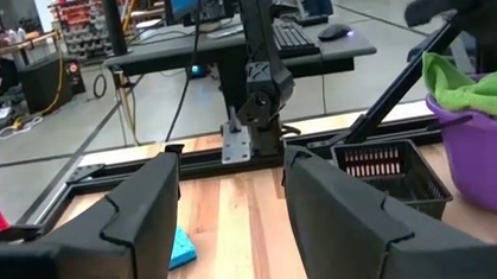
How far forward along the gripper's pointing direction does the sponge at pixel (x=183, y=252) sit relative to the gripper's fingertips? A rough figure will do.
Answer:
approximately 28 cm
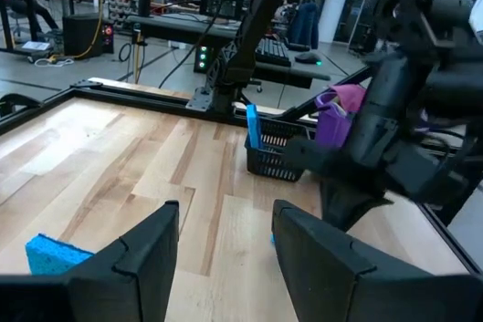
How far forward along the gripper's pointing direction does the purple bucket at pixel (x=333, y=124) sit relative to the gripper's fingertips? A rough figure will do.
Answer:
approximately 34 cm
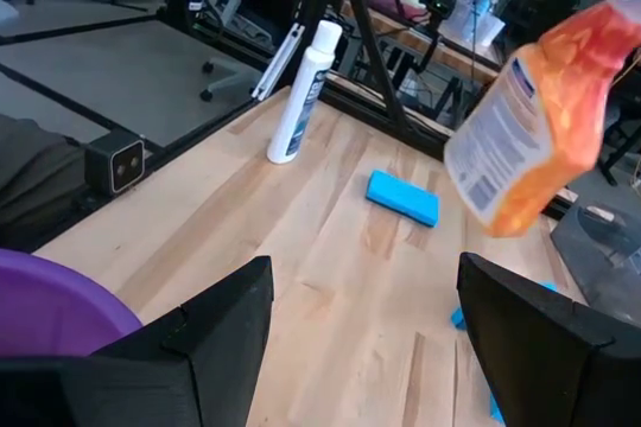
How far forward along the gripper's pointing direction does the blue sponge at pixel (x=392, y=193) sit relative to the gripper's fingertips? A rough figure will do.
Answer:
approximately 41 cm
